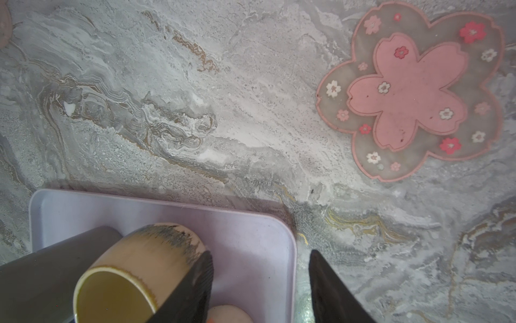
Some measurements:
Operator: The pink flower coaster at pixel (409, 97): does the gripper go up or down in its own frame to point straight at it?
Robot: Up.
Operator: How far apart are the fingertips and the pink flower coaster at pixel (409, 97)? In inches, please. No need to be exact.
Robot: 8 in.
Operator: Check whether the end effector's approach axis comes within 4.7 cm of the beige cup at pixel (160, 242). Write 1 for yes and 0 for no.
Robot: 0
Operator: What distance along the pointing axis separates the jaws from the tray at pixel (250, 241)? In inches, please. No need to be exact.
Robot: 3 in.
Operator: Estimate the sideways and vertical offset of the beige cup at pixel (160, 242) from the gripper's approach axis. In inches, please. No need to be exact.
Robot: 3 in left, then 2 in down.
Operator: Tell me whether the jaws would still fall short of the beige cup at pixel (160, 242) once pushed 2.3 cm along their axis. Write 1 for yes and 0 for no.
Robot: 1
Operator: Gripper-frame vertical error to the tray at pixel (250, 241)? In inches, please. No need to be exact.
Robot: 3 in down.
